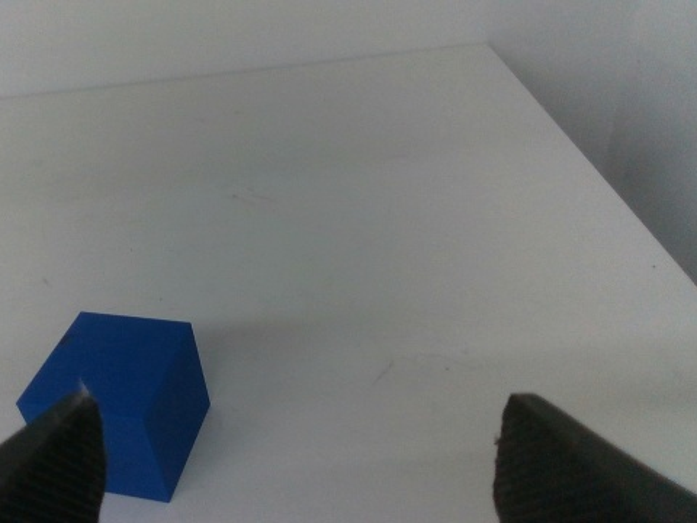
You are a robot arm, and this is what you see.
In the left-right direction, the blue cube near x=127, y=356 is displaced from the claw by 58 millimetres to the left.
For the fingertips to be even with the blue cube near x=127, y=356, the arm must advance 117 millimetres.
